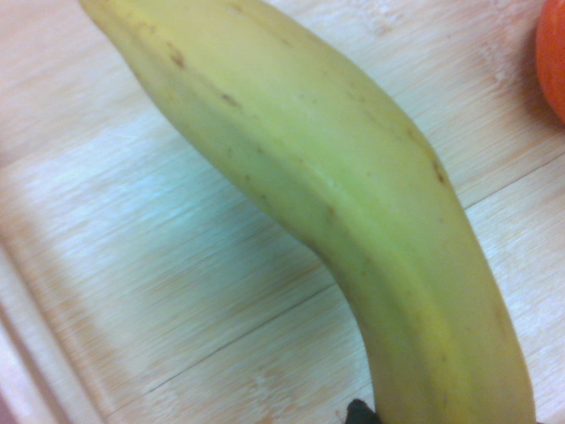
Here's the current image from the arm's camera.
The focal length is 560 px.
Operator: i need the depth for the surface at (160, 225)
Robot: 7.7 inches, roughly.
Operator: Would the surface at (79, 190) be more than 13 inches from the camera in this shot?
Robot: No
Operator: distance from camera to the surface at (69, 49)?
Robot: Roughly 7.6 inches.
Operator: How far away from the viewer does the surface at (348, 21) sit?
Robot: About 8.2 inches from the camera.
